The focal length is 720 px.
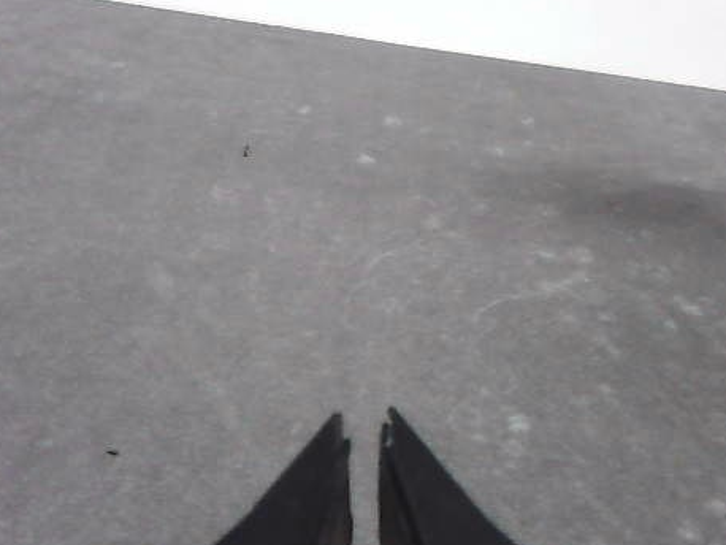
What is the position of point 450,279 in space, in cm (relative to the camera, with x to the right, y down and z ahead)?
(4.5, 0.4, 37.0)

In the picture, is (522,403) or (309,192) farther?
(309,192)

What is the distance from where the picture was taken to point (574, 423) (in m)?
0.295

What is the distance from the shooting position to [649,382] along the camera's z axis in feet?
1.060

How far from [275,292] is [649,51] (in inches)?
20.99

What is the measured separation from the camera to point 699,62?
70.7 centimetres

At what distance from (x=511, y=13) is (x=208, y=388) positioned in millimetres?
536

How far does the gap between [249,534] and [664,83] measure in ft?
2.419

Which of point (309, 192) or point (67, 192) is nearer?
point (67, 192)

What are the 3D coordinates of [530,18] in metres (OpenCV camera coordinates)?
(0.159, -0.243, 0.686)

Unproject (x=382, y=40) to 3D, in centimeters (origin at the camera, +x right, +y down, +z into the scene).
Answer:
(1.9, -22.7, 70.1)

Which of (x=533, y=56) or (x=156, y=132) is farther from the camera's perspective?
(x=533, y=56)

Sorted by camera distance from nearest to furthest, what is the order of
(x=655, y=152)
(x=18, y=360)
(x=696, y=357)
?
(x=18, y=360), (x=696, y=357), (x=655, y=152)

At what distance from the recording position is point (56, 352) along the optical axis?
0.287m

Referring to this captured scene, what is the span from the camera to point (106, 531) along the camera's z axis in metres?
0.225

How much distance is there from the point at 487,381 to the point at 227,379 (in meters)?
0.110

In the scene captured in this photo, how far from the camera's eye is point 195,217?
38.5cm

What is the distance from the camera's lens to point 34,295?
314 mm

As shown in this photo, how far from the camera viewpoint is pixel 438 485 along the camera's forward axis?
3.85 inches

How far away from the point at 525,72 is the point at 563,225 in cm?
29.6

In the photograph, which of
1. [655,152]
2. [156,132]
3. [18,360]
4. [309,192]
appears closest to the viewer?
[18,360]

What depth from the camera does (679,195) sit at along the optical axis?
496 millimetres
